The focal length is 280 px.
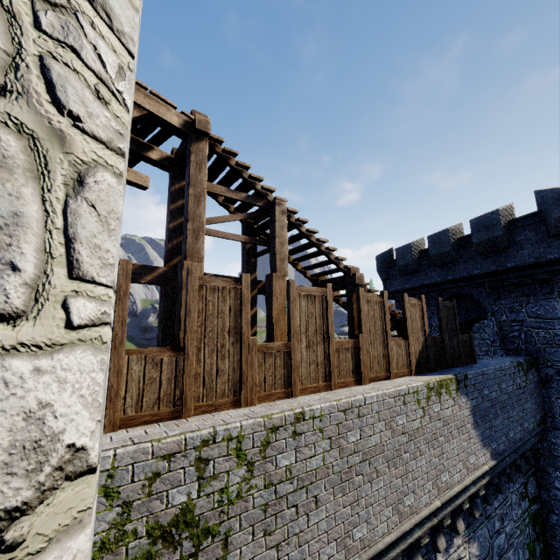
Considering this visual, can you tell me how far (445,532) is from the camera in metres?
6.98

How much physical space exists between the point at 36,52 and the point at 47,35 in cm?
11

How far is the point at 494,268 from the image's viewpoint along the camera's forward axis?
1314 centimetres

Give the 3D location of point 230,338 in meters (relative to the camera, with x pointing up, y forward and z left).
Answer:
(-0.96, 4.62, 0.82)

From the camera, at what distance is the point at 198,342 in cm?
430

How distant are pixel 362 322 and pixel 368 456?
105 inches

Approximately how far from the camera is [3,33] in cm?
103

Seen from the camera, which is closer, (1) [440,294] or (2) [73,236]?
(2) [73,236]

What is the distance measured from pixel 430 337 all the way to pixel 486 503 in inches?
202

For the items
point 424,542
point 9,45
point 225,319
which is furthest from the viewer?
point 424,542

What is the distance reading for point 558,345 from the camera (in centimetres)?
1120

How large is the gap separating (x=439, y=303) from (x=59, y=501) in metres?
9.87

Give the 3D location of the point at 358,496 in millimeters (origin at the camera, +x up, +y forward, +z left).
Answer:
(-3749, 4848, -1356)

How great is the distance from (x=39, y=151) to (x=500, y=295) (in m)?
16.8

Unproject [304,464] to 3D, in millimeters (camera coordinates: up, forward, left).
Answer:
(-2839, 4316, -371)

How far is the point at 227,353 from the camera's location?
4.55 metres

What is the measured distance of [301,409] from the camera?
4.47 m

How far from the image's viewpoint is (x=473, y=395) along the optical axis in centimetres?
795

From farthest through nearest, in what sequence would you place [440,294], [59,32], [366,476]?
[440,294] > [366,476] > [59,32]

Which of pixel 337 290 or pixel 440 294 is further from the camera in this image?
pixel 440 294

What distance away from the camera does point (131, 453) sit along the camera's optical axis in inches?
121

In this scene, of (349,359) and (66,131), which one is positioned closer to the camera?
(66,131)

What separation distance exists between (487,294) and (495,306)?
69 cm
